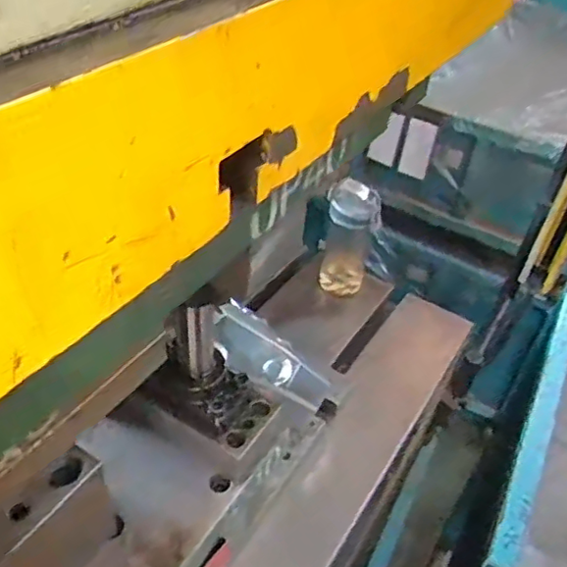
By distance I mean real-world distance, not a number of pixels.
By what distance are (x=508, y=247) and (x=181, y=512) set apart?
57.30 inches

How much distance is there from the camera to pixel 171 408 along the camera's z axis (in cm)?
54.9

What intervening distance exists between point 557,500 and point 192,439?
1060mm

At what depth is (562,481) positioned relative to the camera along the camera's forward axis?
4.224 feet

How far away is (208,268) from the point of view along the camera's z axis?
336 millimetres

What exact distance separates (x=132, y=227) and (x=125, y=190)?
0.017 metres

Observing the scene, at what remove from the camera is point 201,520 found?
0.538 meters

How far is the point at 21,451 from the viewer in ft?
0.933

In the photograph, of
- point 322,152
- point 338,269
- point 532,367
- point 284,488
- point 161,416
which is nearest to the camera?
point 322,152

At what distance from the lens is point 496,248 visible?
1.791m

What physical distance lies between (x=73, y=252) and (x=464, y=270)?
5.750 ft

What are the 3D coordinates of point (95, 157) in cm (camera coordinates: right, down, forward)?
(-6.3, -4.2, 20.1)

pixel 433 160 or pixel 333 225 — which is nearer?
pixel 333 225

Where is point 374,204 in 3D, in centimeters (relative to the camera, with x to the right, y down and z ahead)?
(13.1, -11.4, 86.8)

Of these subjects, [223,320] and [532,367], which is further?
[532,367]

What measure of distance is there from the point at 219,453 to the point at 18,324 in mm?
372

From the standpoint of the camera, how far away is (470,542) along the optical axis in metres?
1.216

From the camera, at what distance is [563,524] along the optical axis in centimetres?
130.6

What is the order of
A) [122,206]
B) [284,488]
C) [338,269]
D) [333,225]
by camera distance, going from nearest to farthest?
[122,206] < [284,488] < [333,225] < [338,269]

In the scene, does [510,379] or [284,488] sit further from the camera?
[510,379]

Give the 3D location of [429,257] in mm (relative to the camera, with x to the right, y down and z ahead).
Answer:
(464, -83, 1909)

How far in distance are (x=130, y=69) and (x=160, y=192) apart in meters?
0.052

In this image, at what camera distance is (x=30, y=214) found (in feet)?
0.611
